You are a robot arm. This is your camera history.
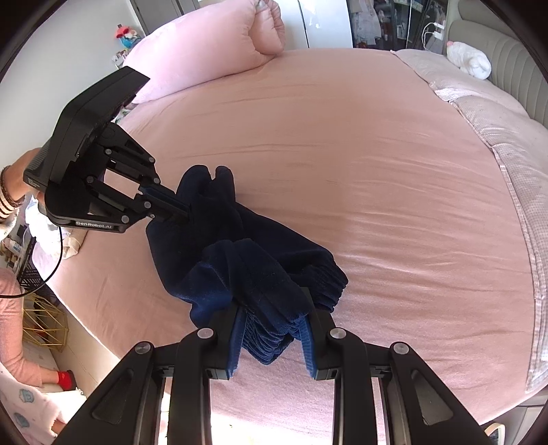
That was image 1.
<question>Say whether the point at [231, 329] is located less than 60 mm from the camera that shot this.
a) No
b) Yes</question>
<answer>a)</answer>
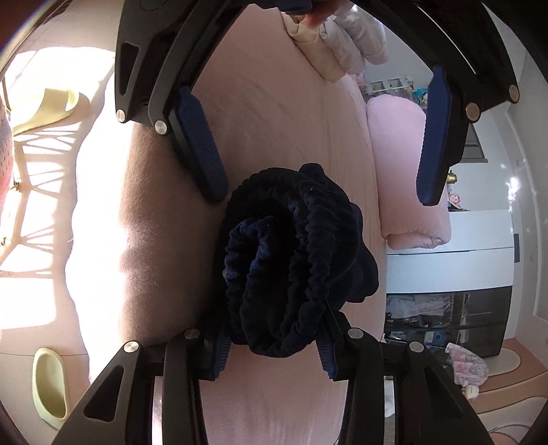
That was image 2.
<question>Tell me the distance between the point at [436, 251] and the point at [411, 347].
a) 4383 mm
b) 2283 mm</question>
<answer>b)</answer>
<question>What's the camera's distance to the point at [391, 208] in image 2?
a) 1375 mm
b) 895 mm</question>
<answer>b)</answer>
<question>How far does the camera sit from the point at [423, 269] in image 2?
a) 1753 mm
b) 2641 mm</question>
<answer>a)</answer>
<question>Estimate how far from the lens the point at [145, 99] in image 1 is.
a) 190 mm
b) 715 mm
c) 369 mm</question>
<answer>b)</answer>
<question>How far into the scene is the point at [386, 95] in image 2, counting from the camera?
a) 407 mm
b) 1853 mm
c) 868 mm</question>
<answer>c)</answer>
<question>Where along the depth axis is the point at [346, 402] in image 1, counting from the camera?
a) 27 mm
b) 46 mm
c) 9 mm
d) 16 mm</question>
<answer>b)</answer>
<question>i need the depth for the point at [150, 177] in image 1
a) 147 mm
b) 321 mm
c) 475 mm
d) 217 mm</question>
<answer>d)</answer>
